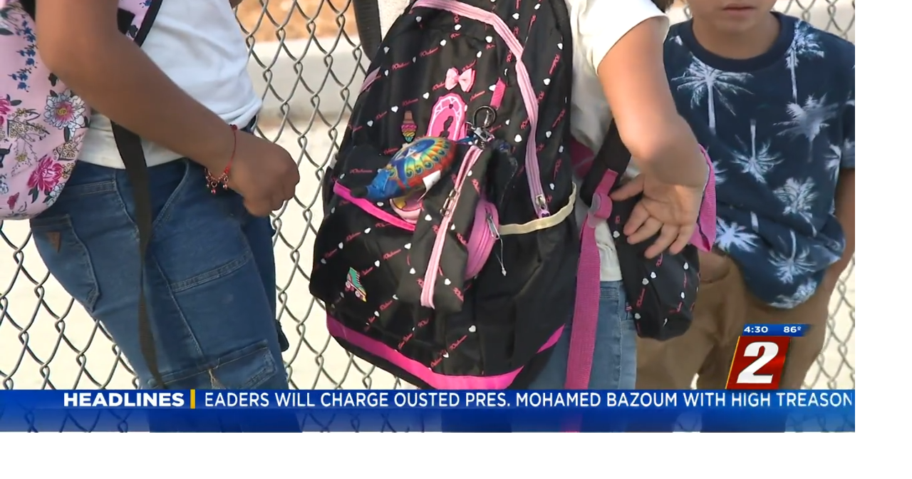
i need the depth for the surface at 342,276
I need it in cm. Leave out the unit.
152.0
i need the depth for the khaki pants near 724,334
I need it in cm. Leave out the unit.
189.4
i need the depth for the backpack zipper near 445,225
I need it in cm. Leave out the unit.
140.0
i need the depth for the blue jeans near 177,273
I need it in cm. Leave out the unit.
137.5
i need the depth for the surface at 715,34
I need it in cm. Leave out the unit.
181.2
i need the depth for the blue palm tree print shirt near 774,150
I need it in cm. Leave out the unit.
179.7
